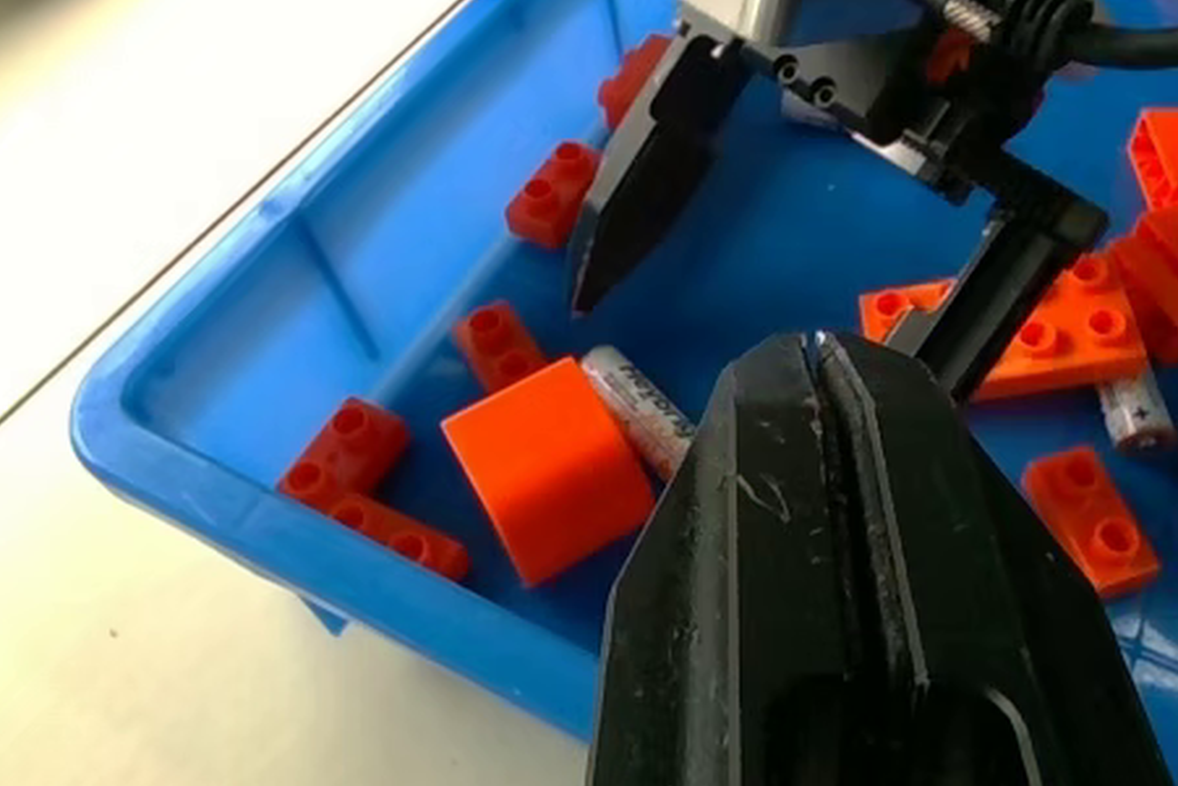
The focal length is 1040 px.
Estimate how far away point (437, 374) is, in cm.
23.9
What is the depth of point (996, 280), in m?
0.182
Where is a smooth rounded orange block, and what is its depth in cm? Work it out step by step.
Position in the image: (552, 468)
Edges: (510, 388), (594, 550)
Size in pixels = sqrt((594 - 510)^2 + (550 - 388)^2) = 182 px
Actual size: about 3.5 cm
Depth = focal length * actual size / size in pixels = 1040 * 3.5 / 182 = 20.0 cm
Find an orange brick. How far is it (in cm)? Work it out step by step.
Position in the image: (1080, 507)
Edges: (1050, 456), (1130, 590)
Size in pixels = sqrt((1130 - 1050)^2 + (590 - 456)^2) = 156 px
Actual size: about 3.0 cm
Depth = focal length * actual size / size in pixels = 1040 * 3.0 / 156 = 20.0 cm
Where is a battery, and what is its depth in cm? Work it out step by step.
Position in the image: (1132, 408)
Edges: (1126, 380), (1148, 450)
Size in pixels = sqrt((1148 - 1126)^2 + (450 - 380)^2) = 73 px
Actual size: about 1.5 cm
Depth = focal length * actual size / size in pixels = 1040 * 1.5 / 73 = 21.4 cm
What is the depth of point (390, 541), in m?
0.203
